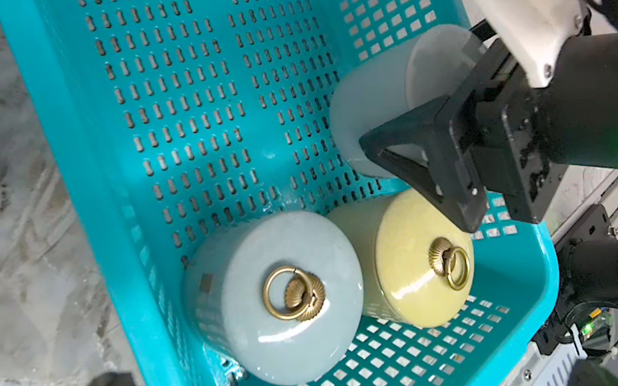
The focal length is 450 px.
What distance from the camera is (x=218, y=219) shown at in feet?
1.009

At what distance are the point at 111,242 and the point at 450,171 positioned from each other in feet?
0.467

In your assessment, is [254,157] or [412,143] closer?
[412,143]

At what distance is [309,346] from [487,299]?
0.157 metres

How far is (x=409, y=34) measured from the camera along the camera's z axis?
31.8 cm

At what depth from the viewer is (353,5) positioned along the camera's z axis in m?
0.342

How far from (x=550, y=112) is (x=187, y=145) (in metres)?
0.219

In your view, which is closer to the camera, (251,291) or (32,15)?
(32,15)

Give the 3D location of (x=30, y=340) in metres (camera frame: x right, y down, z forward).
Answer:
(-0.143, 0.069, 0.260)

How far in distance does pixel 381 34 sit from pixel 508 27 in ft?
0.564

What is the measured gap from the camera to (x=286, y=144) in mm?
335

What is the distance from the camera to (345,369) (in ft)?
0.999

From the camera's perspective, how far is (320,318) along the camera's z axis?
0.760ft

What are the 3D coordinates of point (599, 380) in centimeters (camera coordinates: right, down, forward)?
(5.6, 3.3, 8.5)

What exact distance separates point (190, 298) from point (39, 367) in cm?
7.9

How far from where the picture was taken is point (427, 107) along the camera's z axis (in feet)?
0.697

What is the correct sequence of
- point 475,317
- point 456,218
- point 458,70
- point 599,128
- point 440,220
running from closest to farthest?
1. point 599,128
2. point 456,218
3. point 458,70
4. point 440,220
5. point 475,317

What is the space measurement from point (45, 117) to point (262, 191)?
0.539ft

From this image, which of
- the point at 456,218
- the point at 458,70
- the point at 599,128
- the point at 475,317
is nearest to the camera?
the point at 599,128

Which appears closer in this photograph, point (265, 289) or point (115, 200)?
point (115, 200)

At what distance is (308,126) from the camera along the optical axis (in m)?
0.346

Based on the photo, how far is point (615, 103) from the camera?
0.546ft

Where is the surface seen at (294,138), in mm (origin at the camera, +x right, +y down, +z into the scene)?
(-10, -39, 340)
